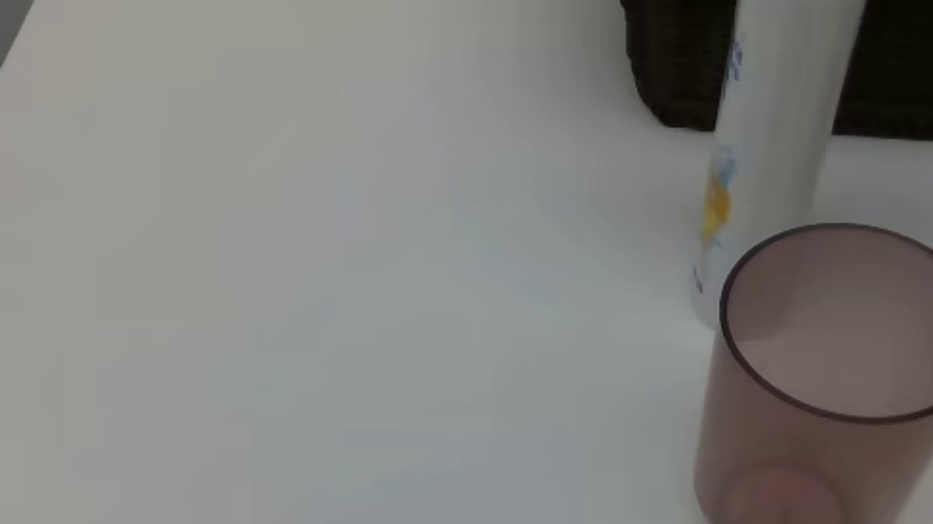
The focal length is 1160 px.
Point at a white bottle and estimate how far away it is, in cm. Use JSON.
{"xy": [800, 6], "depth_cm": 35.0}
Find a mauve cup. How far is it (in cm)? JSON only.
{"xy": [851, 349], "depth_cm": 36.8}
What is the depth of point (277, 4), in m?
0.58
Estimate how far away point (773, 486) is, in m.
0.35
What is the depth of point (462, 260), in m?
0.47
